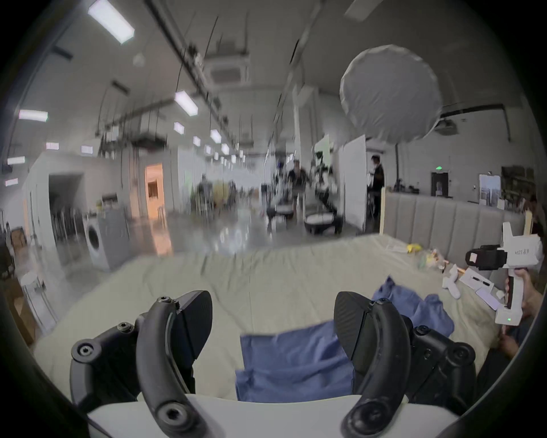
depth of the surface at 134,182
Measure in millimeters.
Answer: 5215 millimeters
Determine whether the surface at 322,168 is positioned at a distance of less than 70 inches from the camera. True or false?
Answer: false
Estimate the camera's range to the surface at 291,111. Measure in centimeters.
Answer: 627 centimeters
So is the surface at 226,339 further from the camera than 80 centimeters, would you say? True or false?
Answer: false
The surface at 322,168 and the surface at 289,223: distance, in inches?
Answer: 69 inches
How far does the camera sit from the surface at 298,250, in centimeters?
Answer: 105 centimeters
